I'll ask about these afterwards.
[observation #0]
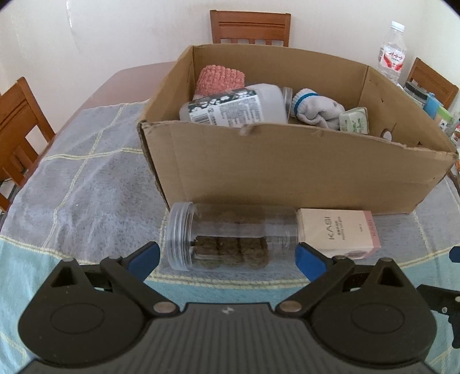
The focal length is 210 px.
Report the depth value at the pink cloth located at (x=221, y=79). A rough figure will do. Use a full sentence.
The estimated depth of the pink cloth located at (x=221, y=79) from the camera is 235 mm.
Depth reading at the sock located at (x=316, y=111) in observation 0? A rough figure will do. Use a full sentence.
The distance between the lens and the sock located at (x=316, y=111) in observation 0 is 258 mm.
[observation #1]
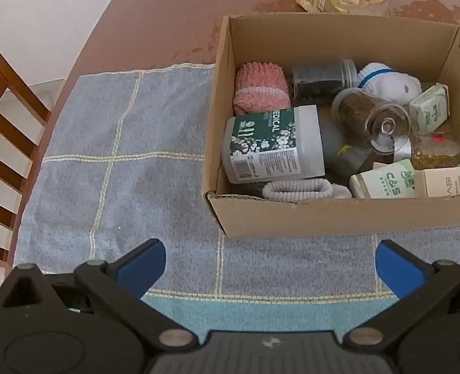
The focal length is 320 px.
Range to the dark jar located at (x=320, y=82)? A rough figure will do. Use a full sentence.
From where the picture was taken, the dark jar located at (x=320, y=82) is about 333 mm away.
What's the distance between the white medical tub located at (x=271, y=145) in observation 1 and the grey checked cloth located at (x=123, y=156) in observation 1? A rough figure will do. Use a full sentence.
The Euclidean distance from the white medical tub located at (x=271, y=145) in observation 1 to the grey checked cloth located at (x=123, y=156) in observation 1 measures 206 mm.
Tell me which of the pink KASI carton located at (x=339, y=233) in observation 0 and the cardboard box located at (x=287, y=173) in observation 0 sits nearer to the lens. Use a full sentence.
Between the pink KASI carton located at (x=339, y=233) in observation 0 and the cardboard box located at (x=287, y=173) in observation 0, the one that comes first in depth is the cardboard box.
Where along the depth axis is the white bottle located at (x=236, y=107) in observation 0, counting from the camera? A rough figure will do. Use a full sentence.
Looking through the camera, the white bottle located at (x=236, y=107) in observation 0 is about 153 mm away.
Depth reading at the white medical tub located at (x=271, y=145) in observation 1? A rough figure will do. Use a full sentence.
The z-distance from the camera to the white medical tub located at (x=271, y=145) in observation 1 is 251 mm.
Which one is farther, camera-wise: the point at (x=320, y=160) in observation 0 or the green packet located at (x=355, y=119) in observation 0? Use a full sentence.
For the point at (x=320, y=160) in observation 0 versus the green packet located at (x=355, y=119) in observation 0, the deeper object is the green packet located at (x=355, y=119) in observation 0.
